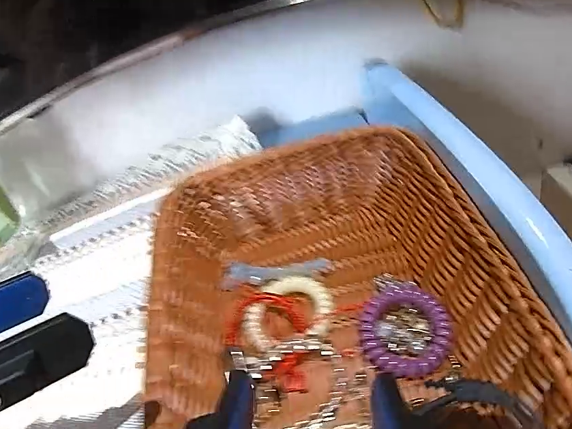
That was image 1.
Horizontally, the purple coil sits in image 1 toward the right.
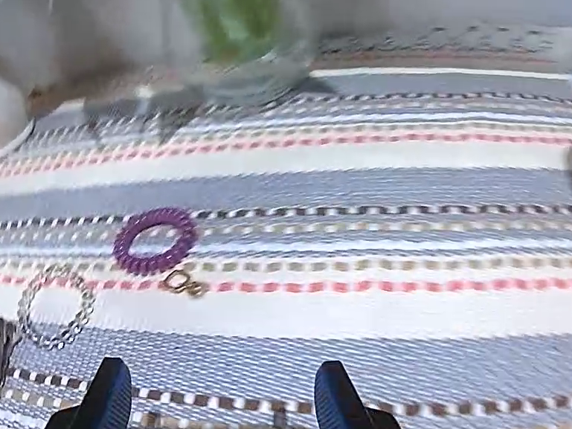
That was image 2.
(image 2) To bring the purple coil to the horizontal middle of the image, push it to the right.
